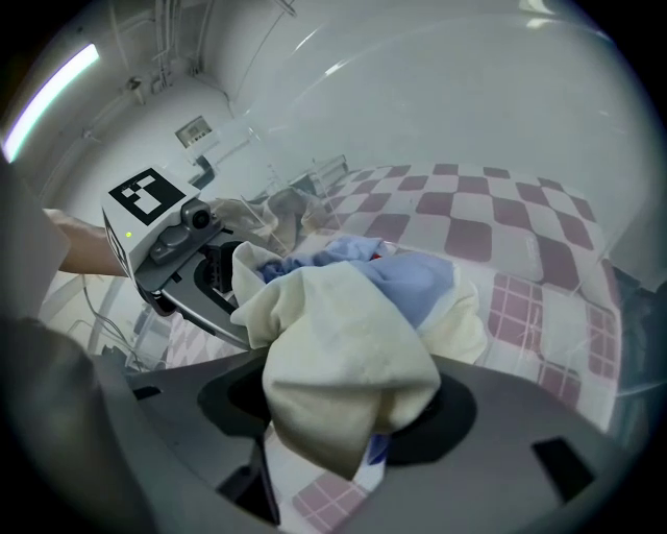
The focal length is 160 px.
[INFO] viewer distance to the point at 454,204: 23 centimeters.
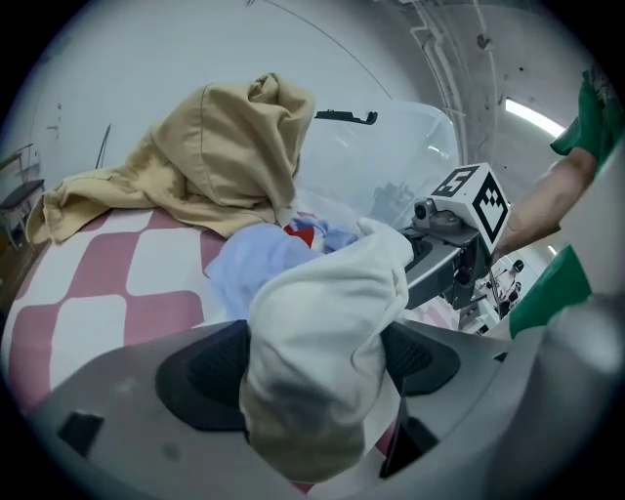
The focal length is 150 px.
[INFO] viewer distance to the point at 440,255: 10 centimeters.
